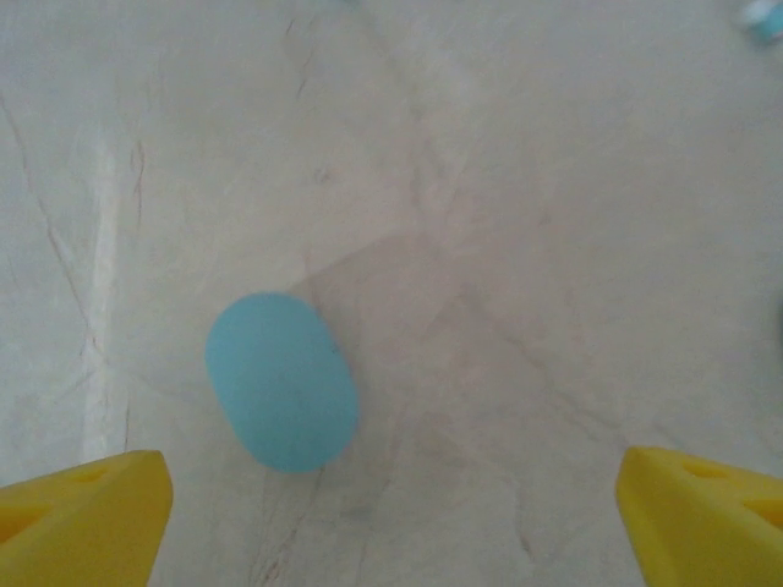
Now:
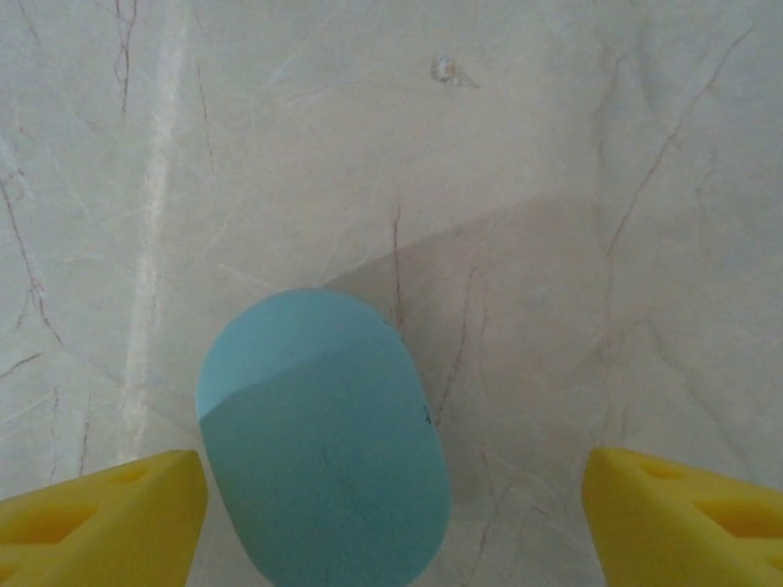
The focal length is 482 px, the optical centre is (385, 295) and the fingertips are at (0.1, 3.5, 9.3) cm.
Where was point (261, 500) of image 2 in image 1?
[248, 413]
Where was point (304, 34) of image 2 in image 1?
[240, 166]
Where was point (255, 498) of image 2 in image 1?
[244, 413]
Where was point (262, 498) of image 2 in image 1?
[248, 412]
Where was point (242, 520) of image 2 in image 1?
[241, 429]
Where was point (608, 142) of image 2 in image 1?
[421, 200]
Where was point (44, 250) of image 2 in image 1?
[95, 308]
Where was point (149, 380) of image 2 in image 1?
[166, 377]
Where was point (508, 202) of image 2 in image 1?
[371, 240]
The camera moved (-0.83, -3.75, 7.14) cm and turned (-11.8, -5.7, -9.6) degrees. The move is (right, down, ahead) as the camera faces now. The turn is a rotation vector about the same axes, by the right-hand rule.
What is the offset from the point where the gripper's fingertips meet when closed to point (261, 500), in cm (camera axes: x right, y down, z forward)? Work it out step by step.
Match in image 1: (248, 413)
Lens distortion: small
With the camera's turn undone = (248, 413) rotated by (11.8, 5.7, 9.6) degrees = (292, 291)
Shift in y = 291 − 500 = -209 px
Pixels from centre = 291 − 295 = -4 px
Depth = (focal length × move down − pixels from centre × move ahead) ÷ shift = (482 × (-3.75) − (-4) × 7.14) ÷ (-209) = (-1807.5 − (-28.56)) ÷ (-209) = -1778.94 ÷ (-209) = 8.5 cm
Right of the camera = (x − centre x) × depth ÷ focal length = (261 − 385) × 8.5 ÷ 482 = -2.2 cm
Down from the camera = (y − centre y) × depth ÷ focal length = (500 − 295) × 8.5 ÷ 482 = 3.6 cm
From the fingertips = (right, down, depth) − fingertips = (-2.2, 3.6, 8.5) − (0.1, 3.5, 9.3) = (-2.3, 0.1, -0.8) cm
Would the fingertips close on that exact spot? maybe
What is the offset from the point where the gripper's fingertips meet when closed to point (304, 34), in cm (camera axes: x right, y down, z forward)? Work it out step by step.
Match in image 1: (240, 166)
Lens distortion: small
With the camera's turn undone = (240, 166) rotated by (11.8, 5.7, 9.6) degrees = (314, 36)
Shift in x = 314 − 304 = 10 px
Pixels from centre = 314 − 385 = -71 px
Depth = (focal length × move right − pixels from centre × move ahead) ÷ shift = (482 × (-0.83) − (-71) × 7.14) ÷ 10 = (-400.06 − (-506.94)) ÷ 10 = 106.88 ÷ 10 = 10.7 cm
Right of the camera = (x − centre x) × depth ÷ focal length = (304 − 385) × 10.7 ÷ 482 = -1.8 cm
Down from the camera = (y − centre y) × depth ÷ focal length = (34 − 295) × 10.7 ÷ 482 = -5.8 cm
From the fingertips = (right, down, depth) − fingertips = (-1.8, -5.8, 10.7) − (0.1, 3.5, 9.3) = (-1.9, -9.3, 1.4) cm
Would the fingertips close on that exact spot? no
